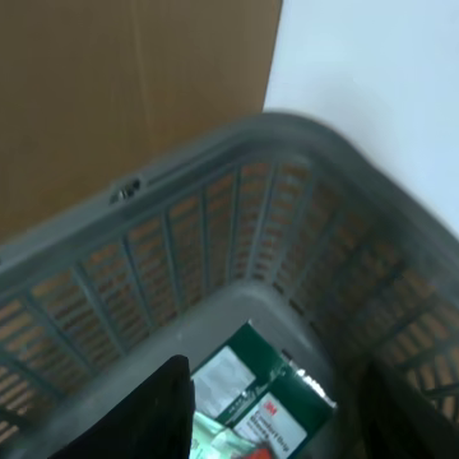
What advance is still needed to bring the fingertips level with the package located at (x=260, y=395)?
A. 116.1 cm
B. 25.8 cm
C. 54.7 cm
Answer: B. 25.8 cm
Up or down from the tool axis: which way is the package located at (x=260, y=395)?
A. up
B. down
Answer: B. down
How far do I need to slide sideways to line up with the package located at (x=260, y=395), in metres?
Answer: 0.015 m to the left.
